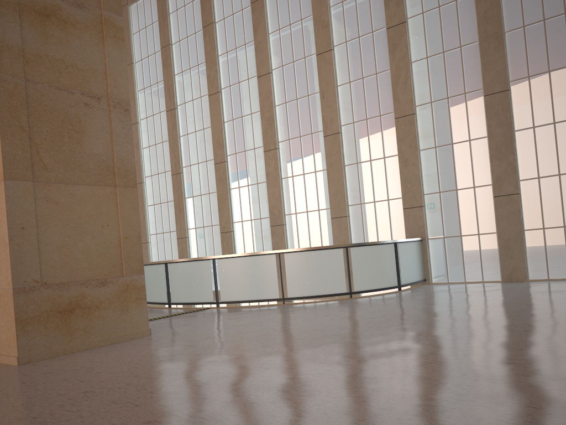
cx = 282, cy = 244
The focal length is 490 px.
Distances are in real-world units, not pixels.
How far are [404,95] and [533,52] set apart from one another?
4453 mm

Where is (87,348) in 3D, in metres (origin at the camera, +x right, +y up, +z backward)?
(-4.13, -2.19, -10.33)

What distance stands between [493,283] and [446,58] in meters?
8.24

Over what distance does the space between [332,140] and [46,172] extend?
13.0 metres

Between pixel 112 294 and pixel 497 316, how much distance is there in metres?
8.25

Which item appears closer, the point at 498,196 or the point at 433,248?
the point at 498,196

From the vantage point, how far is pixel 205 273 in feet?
55.2

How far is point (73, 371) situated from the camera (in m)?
8.26

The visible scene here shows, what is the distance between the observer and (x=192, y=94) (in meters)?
25.8

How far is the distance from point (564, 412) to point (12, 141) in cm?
992

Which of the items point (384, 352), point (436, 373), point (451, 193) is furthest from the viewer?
point (451, 193)

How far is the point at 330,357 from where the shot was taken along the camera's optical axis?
24.7 ft

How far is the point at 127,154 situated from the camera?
37.9 ft

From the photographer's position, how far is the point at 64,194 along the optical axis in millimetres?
10255

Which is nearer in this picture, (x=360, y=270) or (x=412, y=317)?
(x=412, y=317)

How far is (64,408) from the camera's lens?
19.9 feet

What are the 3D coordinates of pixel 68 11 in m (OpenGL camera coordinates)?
(-4.68, 5.07, -10.67)

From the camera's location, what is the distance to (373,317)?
11.3 m

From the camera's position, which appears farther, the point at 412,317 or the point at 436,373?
the point at 412,317

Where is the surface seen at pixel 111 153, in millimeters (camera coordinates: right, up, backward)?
(-3935, 2092, -11252)

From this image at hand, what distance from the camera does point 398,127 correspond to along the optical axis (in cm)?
1881

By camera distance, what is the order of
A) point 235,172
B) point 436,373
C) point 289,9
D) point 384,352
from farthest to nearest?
1. point 235,172
2. point 289,9
3. point 384,352
4. point 436,373

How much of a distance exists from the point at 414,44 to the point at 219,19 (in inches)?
423
